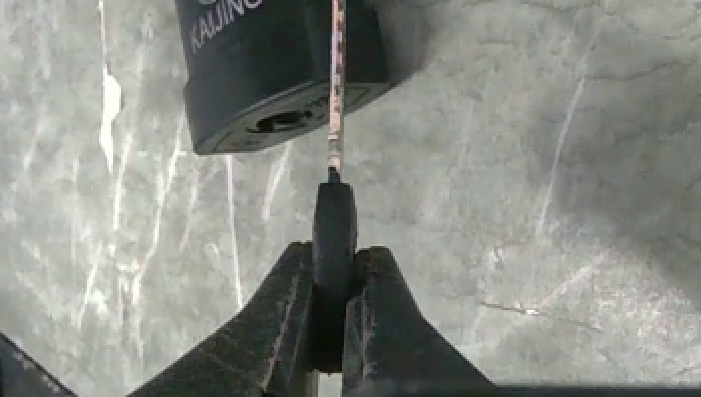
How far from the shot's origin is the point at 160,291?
0.30 meters

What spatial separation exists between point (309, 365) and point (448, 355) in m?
0.01

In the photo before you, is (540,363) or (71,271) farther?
(71,271)

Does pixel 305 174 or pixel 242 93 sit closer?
pixel 242 93

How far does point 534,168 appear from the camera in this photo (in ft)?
0.55

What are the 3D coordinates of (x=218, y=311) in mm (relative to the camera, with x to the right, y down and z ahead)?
(-40, 34, 268)

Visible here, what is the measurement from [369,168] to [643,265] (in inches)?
2.85

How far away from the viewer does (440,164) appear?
0.19 m

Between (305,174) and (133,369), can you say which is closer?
(305,174)

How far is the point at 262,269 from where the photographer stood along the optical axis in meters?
0.24

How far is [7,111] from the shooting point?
38.9cm

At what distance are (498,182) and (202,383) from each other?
100mm

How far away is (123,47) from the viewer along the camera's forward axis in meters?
0.29

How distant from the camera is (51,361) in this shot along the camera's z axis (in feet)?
1.28

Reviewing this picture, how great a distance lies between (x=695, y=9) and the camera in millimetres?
136

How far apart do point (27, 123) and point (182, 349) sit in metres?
0.14

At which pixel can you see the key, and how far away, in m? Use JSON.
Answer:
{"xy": [337, 77], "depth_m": 0.156}

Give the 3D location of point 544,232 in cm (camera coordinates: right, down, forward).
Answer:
(3.7, 0.6, 16.6)
